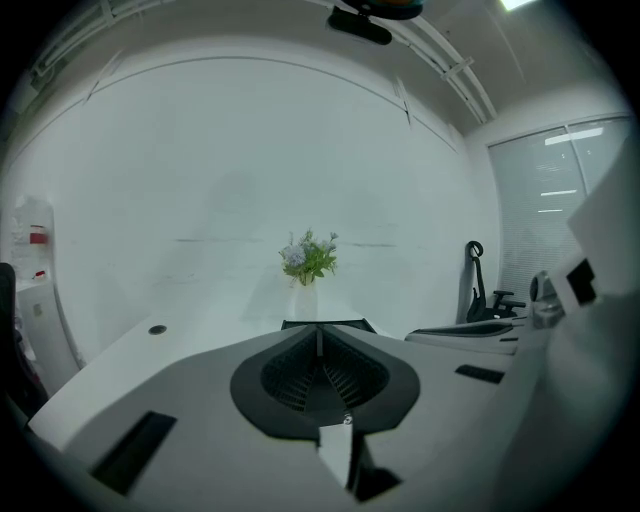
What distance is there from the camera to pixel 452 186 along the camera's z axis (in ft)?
3.193

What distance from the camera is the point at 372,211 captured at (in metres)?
0.662

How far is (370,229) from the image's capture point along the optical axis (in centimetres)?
66.1

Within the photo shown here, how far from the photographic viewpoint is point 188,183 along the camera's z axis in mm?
398

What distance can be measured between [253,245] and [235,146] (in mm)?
383

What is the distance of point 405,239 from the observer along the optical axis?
749 millimetres

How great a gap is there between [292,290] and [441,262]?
1.032 m

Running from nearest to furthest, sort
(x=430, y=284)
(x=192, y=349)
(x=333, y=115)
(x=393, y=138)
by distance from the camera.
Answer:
(x=192, y=349) → (x=333, y=115) → (x=393, y=138) → (x=430, y=284)

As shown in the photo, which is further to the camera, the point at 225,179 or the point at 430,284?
the point at 430,284

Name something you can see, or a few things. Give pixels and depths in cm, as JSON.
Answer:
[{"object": "flowers", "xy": [308, 259], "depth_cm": 36.6}]

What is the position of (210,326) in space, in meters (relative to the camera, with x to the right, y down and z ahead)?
(-0.395, 0.258, 0.445)

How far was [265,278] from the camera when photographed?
51.3 centimetres

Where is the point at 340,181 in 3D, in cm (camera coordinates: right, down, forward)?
(8.6, -31.2, 59.9)

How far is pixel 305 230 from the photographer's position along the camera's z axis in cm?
55.6

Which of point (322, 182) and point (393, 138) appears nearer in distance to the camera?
point (322, 182)

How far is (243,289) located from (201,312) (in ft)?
0.594

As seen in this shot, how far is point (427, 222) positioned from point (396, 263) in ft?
1.270

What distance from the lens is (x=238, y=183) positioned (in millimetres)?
463
